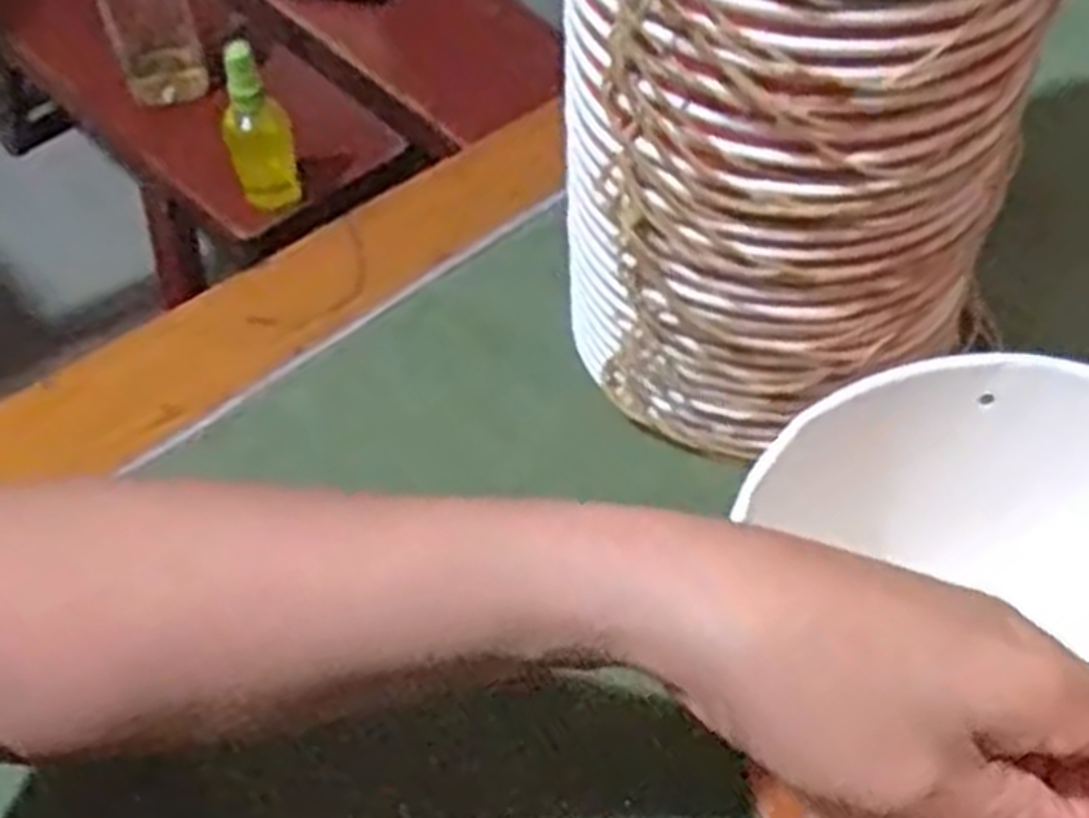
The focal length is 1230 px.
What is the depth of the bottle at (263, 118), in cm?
87.2
